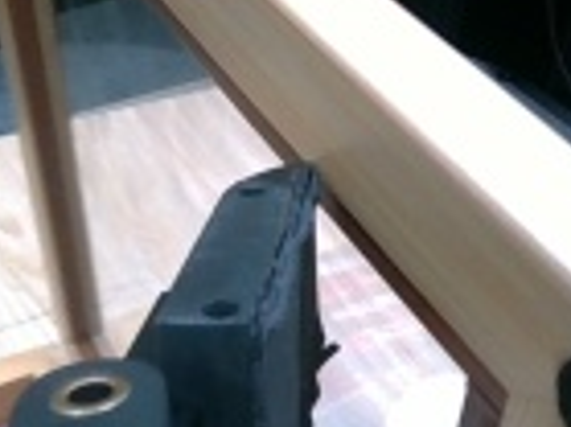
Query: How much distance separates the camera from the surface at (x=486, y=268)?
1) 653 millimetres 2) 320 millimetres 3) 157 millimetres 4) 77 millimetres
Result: 4
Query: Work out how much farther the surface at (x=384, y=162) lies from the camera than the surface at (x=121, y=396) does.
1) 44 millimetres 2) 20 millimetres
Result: 2
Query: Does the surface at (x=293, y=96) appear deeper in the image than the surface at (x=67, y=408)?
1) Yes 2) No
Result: 1
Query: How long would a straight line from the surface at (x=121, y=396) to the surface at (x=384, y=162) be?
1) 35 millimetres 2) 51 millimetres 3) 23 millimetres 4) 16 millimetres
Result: 1
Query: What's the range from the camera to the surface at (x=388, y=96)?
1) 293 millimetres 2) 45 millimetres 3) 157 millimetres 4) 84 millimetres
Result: 4
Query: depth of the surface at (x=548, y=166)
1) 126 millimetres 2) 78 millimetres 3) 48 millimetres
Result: 2
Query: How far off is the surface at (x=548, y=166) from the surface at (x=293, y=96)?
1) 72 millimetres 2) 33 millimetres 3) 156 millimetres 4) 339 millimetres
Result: 2
